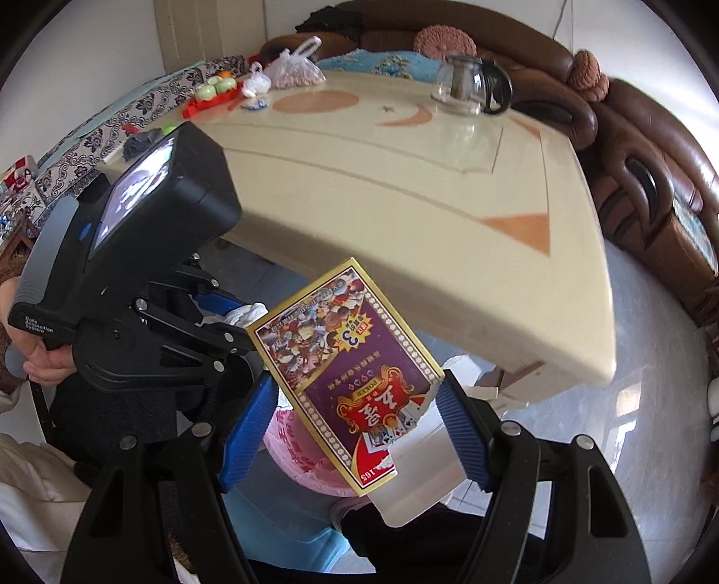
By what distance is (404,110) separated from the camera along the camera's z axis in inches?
19.04

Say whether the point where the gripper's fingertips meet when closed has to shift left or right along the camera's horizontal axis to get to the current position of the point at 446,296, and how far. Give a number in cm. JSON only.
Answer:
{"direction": "right", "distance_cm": 8.2}

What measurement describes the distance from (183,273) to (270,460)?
561 mm

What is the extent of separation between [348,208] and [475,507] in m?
0.696

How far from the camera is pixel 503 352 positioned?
28.6 centimetres

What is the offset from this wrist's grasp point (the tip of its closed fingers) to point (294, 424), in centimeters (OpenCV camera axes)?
(-11.3, 18.4, 33.2)

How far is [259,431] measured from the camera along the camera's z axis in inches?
3.51

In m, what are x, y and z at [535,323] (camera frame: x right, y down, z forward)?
(0.173, 0.019, 0.226)

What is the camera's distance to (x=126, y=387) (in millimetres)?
86

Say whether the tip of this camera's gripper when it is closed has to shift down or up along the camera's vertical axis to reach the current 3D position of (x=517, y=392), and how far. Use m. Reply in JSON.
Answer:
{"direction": "down", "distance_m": 0.092}

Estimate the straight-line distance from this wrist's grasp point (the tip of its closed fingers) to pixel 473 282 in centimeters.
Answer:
17.3

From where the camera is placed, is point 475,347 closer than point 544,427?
Yes

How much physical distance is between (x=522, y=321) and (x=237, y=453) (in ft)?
0.826

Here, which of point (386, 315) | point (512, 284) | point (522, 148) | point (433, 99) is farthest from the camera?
point (433, 99)

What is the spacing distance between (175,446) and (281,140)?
473 millimetres

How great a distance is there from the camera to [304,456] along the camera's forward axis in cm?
41.1

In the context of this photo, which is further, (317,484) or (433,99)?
(433,99)

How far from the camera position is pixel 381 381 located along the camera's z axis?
0.108 m

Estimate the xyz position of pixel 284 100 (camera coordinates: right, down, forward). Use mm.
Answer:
(-177, -505, 536)

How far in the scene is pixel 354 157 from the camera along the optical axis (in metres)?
0.362

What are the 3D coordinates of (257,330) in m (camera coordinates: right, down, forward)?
(-0.044, 0.012, 0.117)

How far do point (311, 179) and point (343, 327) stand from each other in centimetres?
28.1

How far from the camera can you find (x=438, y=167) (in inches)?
13.98

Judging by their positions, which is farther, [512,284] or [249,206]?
[249,206]

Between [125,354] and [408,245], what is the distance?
25.3 cm

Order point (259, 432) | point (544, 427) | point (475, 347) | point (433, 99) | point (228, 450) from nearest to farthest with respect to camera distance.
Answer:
point (228, 450) → point (259, 432) → point (475, 347) → point (433, 99) → point (544, 427)

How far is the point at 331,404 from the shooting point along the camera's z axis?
105 millimetres
